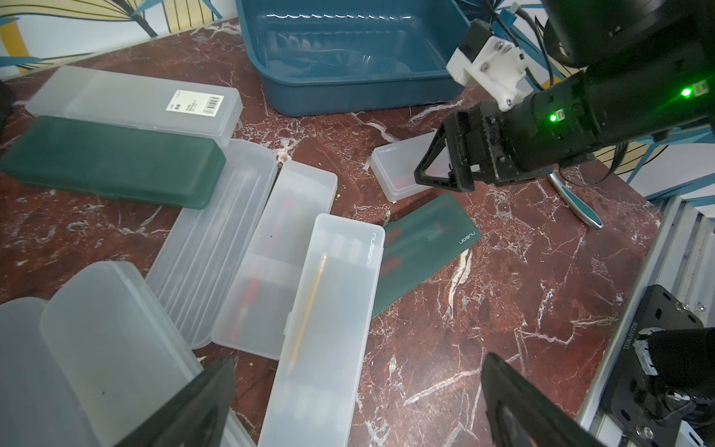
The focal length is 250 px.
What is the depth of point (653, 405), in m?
0.272
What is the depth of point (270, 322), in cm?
23.8
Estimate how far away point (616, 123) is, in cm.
16.5
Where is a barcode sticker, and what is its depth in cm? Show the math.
Pixel: (194, 103)
Endpoints: (171, 99), (219, 106)
Span in the image = √((219 - 171)² + (106 - 99)²) = 49 px
True span ≈ 5.6 cm
Depth = focal length × true span / span in the image = 250 × 5.6 / 49 = 28.6 cm
